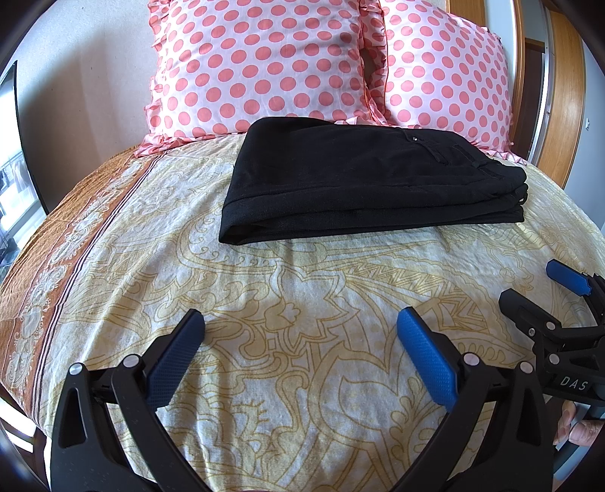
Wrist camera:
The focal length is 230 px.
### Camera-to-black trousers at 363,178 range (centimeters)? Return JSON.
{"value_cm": 19.2}

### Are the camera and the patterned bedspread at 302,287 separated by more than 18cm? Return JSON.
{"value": false}

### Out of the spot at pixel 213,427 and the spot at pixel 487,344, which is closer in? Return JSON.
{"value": "spot at pixel 213,427"}

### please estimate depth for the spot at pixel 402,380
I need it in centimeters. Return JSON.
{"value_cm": 9.0}

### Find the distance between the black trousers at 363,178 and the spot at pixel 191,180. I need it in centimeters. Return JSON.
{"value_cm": 18.9}

